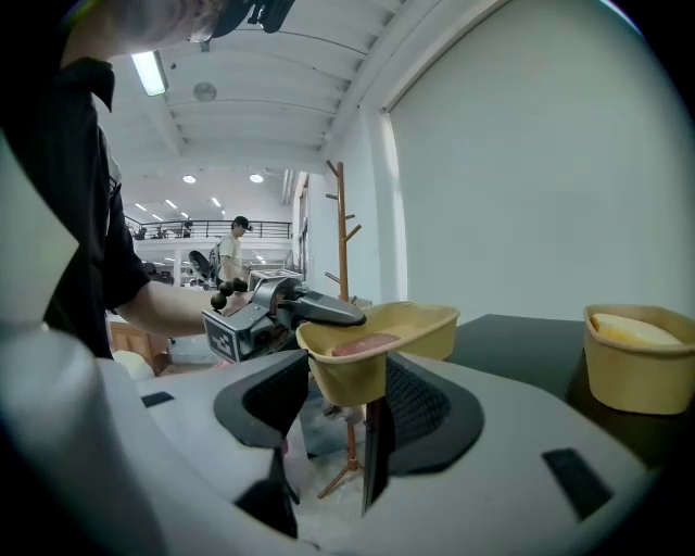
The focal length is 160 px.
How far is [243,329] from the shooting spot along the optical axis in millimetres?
143

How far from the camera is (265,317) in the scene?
6.71 inches

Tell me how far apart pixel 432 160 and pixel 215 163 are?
240.9cm

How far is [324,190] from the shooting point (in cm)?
206.9

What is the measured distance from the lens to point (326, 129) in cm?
159.0

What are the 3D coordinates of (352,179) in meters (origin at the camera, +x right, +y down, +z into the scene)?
(0.021, -0.789, 1.277)

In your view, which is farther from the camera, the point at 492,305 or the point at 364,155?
the point at 364,155

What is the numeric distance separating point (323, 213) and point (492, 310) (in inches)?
80.50

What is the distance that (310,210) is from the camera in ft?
9.53

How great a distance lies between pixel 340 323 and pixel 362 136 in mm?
1466

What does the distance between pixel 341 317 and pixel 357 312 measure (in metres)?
0.02

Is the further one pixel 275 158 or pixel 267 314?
pixel 275 158

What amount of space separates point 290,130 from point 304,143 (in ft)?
0.94

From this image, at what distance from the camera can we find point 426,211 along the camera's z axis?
0.85m

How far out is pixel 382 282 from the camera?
0.94 meters

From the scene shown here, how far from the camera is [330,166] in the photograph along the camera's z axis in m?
0.66

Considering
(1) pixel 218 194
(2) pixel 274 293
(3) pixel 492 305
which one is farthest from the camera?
(1) pixel 218 194

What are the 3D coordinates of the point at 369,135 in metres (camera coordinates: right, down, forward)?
(0.145, -1.009, 0.989)

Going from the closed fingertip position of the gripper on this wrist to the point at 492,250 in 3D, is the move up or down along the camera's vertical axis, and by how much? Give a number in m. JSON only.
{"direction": "up", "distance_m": 0.148}

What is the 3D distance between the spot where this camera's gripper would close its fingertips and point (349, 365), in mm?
13

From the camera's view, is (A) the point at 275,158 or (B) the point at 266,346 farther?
(A) the point at 275,158

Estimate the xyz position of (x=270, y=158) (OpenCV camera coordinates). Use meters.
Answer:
(-1.006, -1.471, 1.727)

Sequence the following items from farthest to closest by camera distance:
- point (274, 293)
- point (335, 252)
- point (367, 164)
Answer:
point (335, 252), point (367, 164), point (274, 293)

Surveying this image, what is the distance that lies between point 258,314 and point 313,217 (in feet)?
8.97

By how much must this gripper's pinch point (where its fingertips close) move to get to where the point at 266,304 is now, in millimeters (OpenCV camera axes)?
(-91, -16, 74)

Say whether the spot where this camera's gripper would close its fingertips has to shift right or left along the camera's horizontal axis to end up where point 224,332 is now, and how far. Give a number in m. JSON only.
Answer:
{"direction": "left", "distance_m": 0.122}

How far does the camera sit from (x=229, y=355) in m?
0.14
